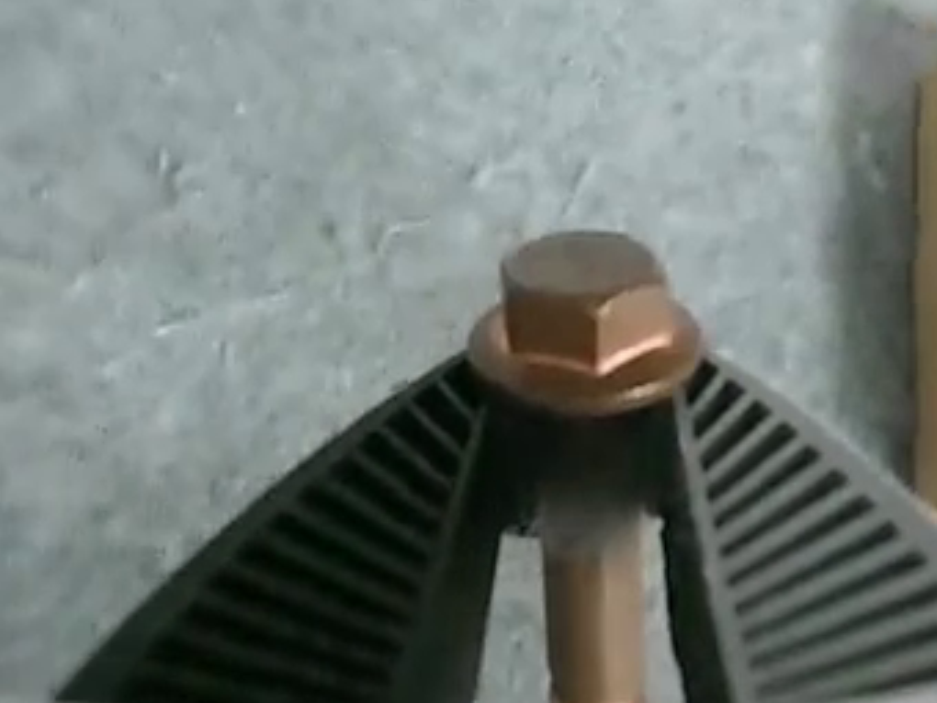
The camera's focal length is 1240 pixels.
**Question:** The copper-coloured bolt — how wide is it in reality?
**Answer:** 0.019 metres

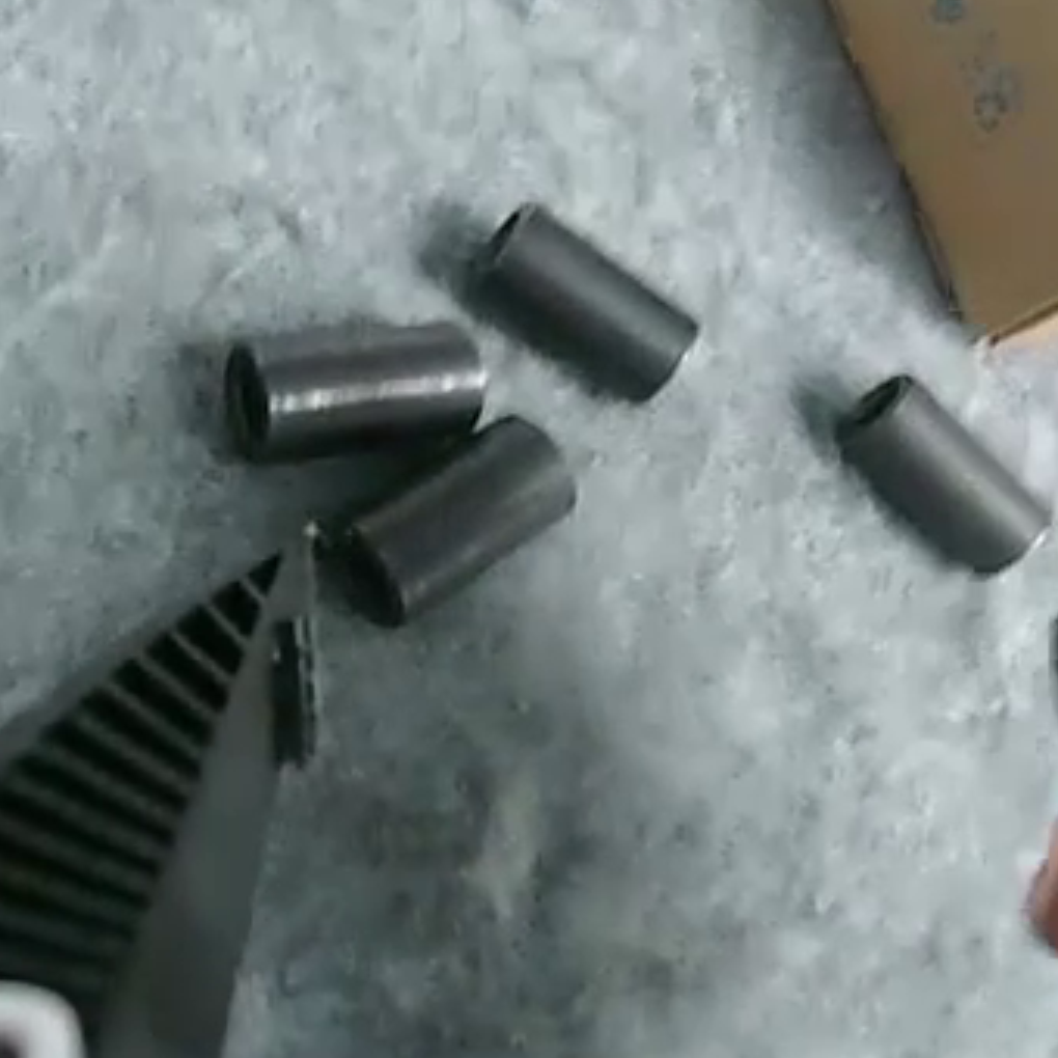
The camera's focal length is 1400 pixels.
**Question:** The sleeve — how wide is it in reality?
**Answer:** 0.017 metres

